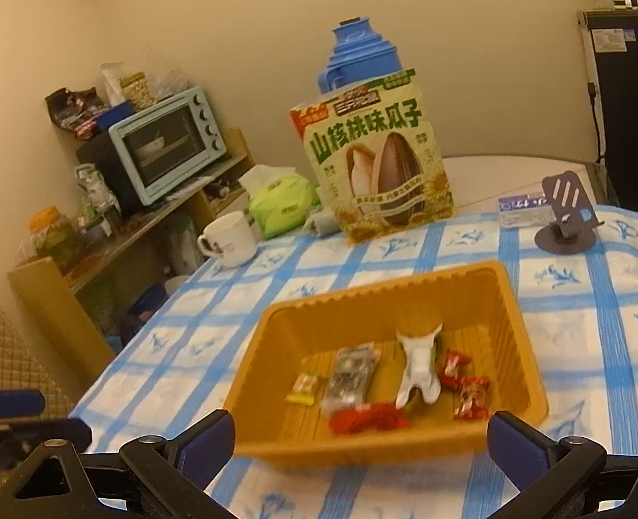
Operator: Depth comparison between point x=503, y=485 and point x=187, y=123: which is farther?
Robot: point x=187, y=123
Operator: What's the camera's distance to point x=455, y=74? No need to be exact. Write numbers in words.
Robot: one hundred fifteen centimetres
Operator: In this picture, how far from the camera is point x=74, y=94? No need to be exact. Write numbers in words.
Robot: one hundred thirty-five centimetres
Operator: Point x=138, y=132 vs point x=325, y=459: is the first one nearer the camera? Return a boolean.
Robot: false
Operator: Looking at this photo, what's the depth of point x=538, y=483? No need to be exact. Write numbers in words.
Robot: six centimetres
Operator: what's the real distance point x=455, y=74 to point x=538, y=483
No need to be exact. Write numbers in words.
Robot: one hundred twenty-nine centimetres
